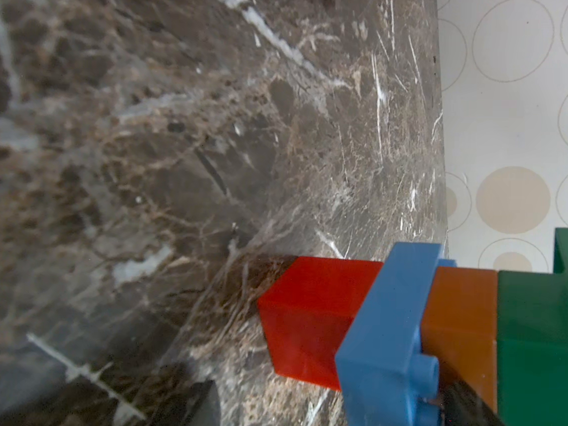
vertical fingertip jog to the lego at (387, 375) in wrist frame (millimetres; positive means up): 17
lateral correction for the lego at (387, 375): right
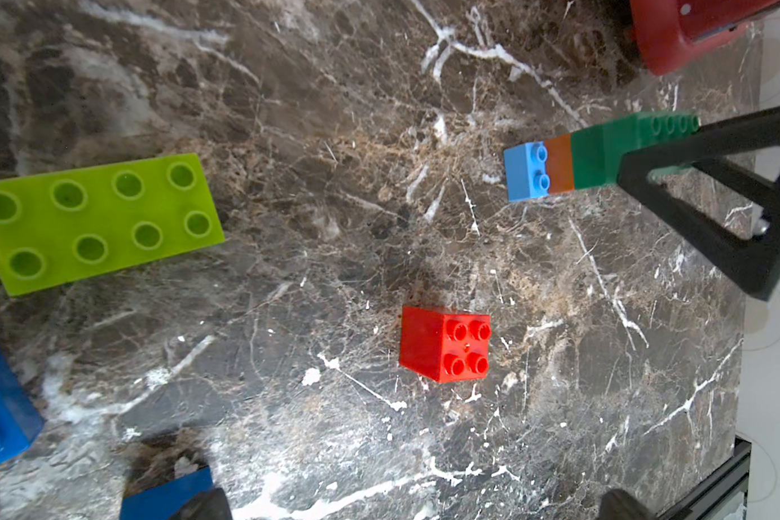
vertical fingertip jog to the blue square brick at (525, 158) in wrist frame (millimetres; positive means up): 53
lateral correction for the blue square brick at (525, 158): right
